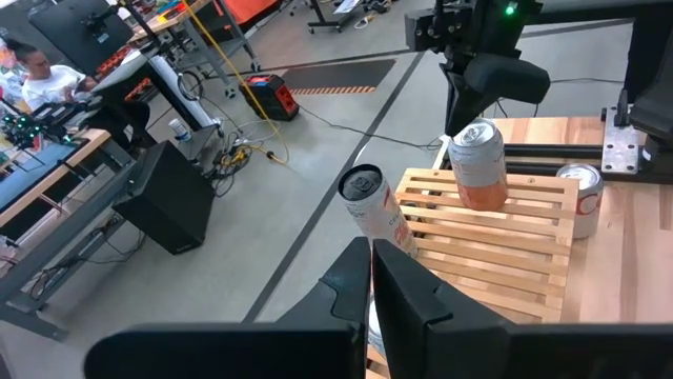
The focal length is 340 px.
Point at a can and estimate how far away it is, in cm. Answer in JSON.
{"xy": [365, 193], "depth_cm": 37.5}
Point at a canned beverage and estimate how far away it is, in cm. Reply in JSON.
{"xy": [475, 145], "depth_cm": 40.5}
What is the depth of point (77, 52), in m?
2.432
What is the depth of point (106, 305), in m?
2.356
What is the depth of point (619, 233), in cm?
54.5
